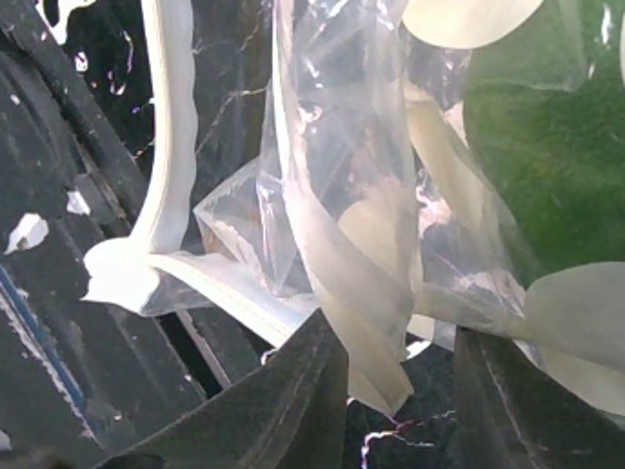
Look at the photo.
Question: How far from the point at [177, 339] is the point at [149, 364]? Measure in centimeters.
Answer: 2

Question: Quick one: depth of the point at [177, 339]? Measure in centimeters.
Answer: 31

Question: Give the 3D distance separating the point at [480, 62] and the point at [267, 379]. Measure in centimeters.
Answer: 5

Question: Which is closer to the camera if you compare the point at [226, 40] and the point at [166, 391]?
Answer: point at [226, 40]

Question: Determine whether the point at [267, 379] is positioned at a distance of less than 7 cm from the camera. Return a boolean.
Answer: False

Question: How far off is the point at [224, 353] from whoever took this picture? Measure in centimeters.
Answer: 30

